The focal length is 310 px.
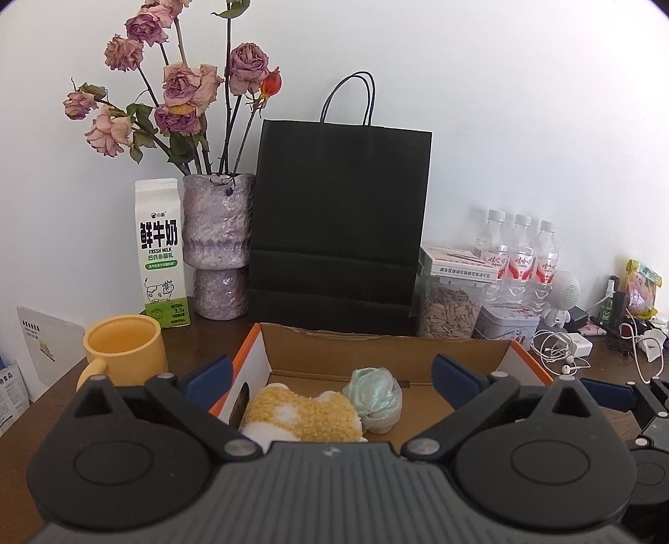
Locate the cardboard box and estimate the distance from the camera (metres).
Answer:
(376,341), 0.358 metres

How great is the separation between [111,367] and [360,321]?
36.0 centimetres

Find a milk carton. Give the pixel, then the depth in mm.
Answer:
(161, 253), 415 mm

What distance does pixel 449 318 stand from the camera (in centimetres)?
47.2

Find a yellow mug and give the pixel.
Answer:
(125, 349)

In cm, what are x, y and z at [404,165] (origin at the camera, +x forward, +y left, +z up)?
(41.5, -10.2, 16.1)

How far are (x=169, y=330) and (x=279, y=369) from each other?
0.21 metres

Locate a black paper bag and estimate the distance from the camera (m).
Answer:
(341, 218), 0.448 m

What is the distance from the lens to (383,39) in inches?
17.77

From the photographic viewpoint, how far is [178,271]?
0.44m

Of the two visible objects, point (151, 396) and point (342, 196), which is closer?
point (151, 396)

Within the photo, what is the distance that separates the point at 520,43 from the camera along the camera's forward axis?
424 millimetres

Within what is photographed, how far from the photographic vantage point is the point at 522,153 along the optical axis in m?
0.50

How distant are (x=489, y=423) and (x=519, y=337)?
0.48m

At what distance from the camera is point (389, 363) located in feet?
1.21

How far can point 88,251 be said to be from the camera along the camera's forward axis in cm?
59.4

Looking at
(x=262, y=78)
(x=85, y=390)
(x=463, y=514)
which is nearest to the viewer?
(x=463, y=514)

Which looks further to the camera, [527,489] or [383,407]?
[383,407]

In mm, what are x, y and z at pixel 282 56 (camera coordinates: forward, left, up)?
(468, 94, 415)

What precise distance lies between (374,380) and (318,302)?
214 mm

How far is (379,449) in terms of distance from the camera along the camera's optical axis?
0.192 ft
